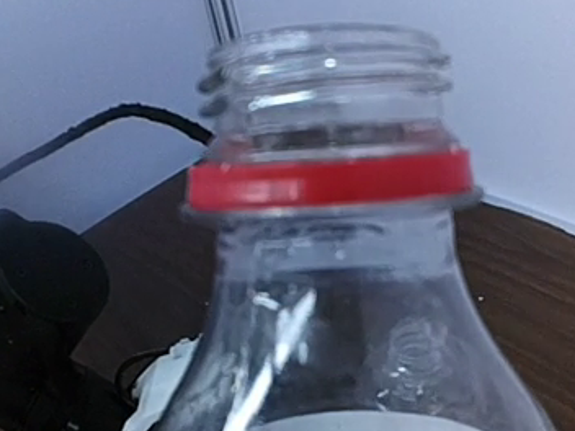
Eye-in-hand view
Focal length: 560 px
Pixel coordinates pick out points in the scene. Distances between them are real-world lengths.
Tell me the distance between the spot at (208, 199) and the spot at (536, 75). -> approx. 52.0cm
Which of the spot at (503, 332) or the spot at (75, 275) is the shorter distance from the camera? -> the spot at (75, 275)
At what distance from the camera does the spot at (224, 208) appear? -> approx. 6.2cm
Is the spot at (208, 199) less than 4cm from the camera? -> nope
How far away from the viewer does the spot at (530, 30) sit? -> approx. 48.0cm
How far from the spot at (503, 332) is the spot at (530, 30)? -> approx. 28.9cm
